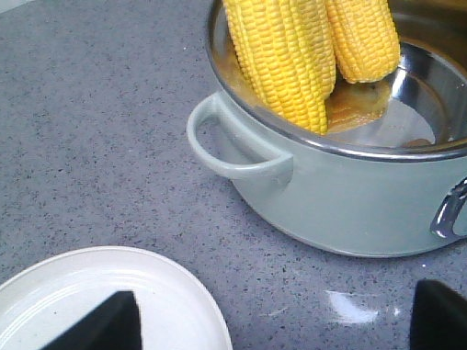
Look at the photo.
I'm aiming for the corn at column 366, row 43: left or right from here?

right

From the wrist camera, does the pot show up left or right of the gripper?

right

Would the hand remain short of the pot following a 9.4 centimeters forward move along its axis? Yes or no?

Yes

